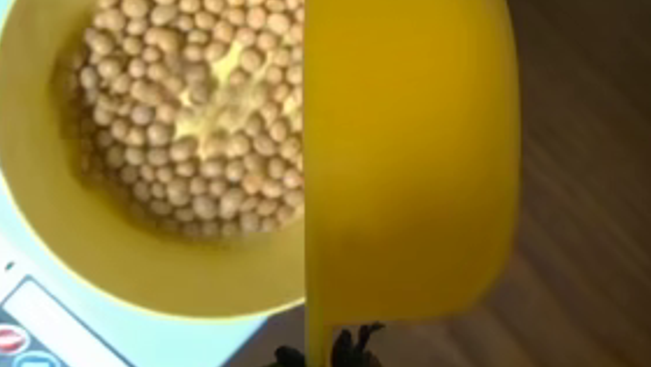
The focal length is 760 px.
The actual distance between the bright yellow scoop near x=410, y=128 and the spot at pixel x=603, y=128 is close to 0.240 meters.
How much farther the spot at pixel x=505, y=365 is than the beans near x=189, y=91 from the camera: 0.086 meters.
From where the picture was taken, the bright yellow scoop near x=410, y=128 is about 0.097 meters away.
